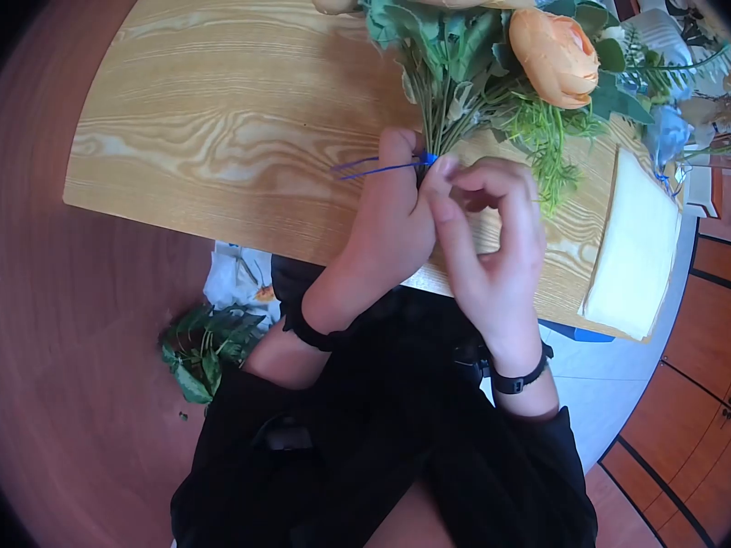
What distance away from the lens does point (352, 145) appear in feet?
0.888

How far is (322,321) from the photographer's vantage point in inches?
9.74

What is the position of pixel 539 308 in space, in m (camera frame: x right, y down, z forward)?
(0.230, 0.044, 0.320)

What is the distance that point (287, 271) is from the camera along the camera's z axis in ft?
1.616

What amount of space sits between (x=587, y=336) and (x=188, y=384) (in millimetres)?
1294

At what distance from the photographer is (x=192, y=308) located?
917 mm

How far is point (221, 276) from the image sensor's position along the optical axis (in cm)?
92.7

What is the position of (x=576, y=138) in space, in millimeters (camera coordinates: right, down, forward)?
(281, -187, 267)

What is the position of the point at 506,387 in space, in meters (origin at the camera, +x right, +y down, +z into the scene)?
(0.147, 0.118, 0.250)

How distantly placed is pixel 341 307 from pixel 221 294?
0.854 meters

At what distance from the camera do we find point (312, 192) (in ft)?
0.916

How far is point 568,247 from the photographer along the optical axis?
304 millimetres

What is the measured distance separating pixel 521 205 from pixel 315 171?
0.671 feet

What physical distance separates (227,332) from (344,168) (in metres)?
0.855

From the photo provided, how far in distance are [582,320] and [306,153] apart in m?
0.442

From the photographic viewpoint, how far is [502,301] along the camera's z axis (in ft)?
0.596

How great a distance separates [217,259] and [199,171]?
0.776 meters

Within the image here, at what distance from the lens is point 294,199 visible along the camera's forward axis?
28.1 centimetres
